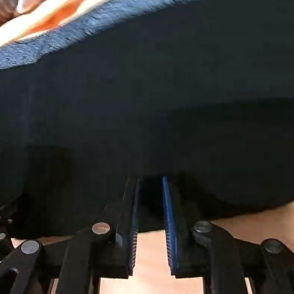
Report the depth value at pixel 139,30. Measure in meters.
0.153 meters
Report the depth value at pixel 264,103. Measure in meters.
0.116 meters
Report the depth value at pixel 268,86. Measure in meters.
0.115 meters
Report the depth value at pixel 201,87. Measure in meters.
0.134 meters
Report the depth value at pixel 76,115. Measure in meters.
0.171 meters
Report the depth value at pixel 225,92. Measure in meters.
0.127 meters
